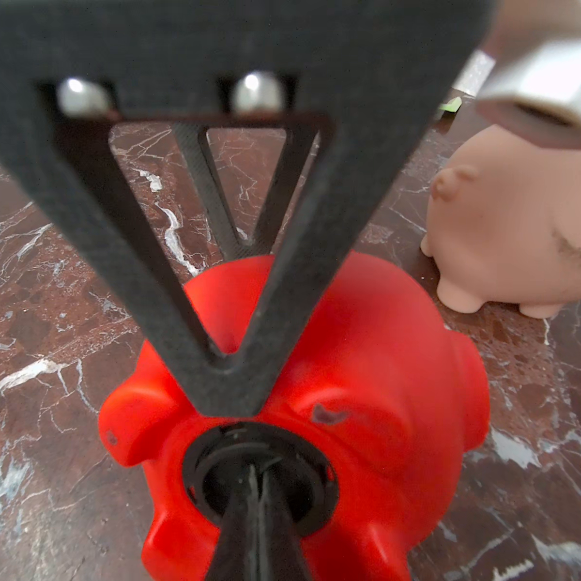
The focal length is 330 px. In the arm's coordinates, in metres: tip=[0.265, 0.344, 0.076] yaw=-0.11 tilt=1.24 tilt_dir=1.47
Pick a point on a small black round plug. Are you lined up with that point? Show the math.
Small black round plug: pixel (313, 490)
Going straight down, the gripper lands at: (256, 479)
Offset right in the picture ≈ 0.015 m
Offset up in the picture ≈ -0.005 m
Picture right, in the arm's axes = (cos(yaw), sin(yaw)) = (cos(-0.11), sin(-0.11)) = (0.994, -0.110)
Picture up, in the arm's axes = (-sin(yaw), cos(yaw)) = (0.110, 0.994)
Move = offset right · picture right + offset up · picture up = 0.015 · (0.994, -0.110) + (-0.005) · (0.110, 0.994) = (0.014, -0.007) m
Target = tip + move = (0.265, 0.344) + (0.014, -0.007) = (0.279, 0.337) m
Distance to move = √(0.014² + (-0.007)²) = 0.016 m
Lined up (within 0.02 m)? 0.016 < 0.02, so yes
